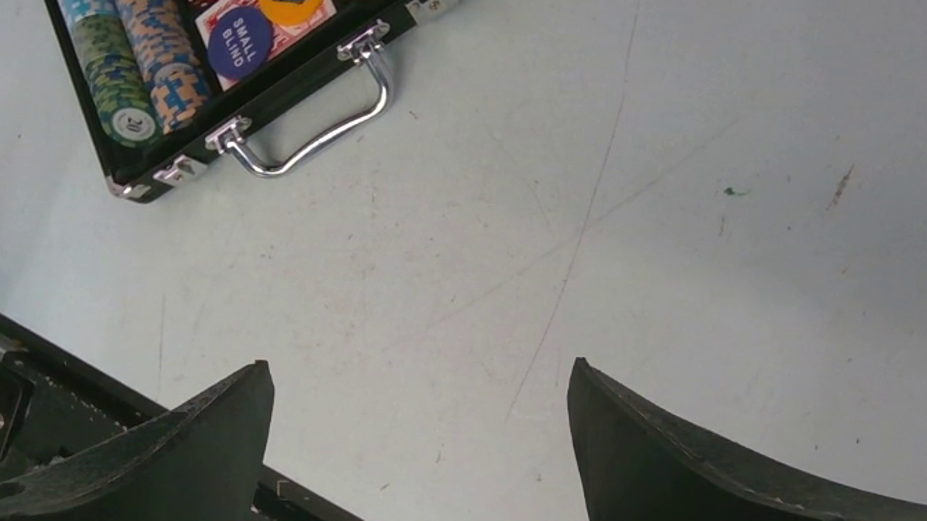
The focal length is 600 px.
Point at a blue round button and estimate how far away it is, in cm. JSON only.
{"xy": [241, 31], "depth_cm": 37.7}
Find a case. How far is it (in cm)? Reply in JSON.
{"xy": [343, 47], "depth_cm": 34.6}
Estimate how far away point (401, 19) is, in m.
0.35
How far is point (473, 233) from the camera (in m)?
0.35
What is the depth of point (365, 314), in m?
0.37
